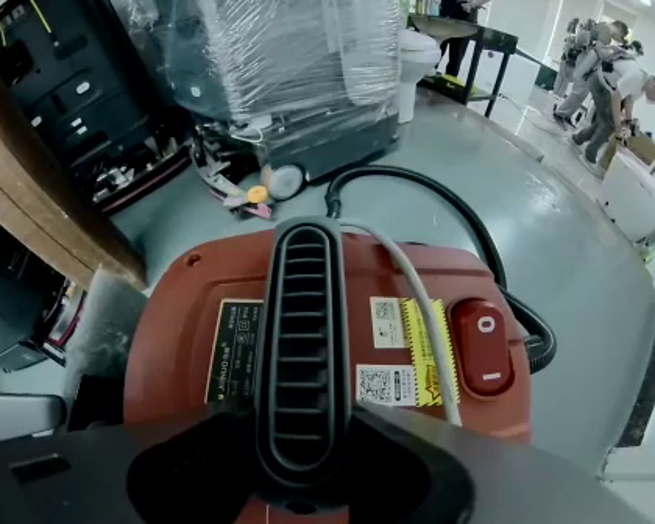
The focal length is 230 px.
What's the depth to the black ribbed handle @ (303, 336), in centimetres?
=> 9.6 centimetres
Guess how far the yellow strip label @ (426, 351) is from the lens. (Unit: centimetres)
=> 12.0 centimetres
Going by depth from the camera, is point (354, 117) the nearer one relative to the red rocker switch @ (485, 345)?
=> Nope
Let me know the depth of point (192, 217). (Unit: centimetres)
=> 77.5 centimetres
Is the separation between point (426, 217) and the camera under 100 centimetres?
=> Yep
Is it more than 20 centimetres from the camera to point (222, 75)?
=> Yep
